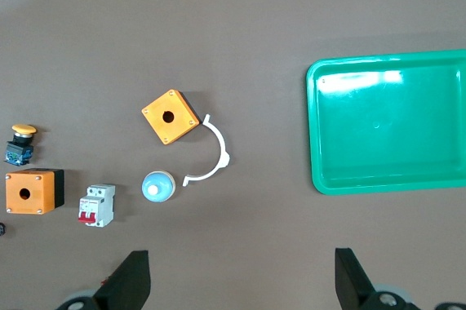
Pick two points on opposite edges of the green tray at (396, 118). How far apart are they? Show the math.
Actual size ≈ 26.2 cm
Opposite edges: (392, 54), (400, 190)
Size in pixels = √((400 − 392)² + (190 − 54)²) = 136 px
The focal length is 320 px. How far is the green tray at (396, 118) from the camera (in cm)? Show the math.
Depth = focal length × actual size ÷ size in pixels = 320 × 26.2 ÷ 136 = 61.6 cm
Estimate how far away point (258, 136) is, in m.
0.640
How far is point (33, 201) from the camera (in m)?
0.593
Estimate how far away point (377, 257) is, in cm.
65.5
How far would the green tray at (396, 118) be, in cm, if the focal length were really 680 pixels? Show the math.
Depth = focal length × actual size ÷ size in pixels = 680 × 26.2 ÷ 136 = 131.0 cm
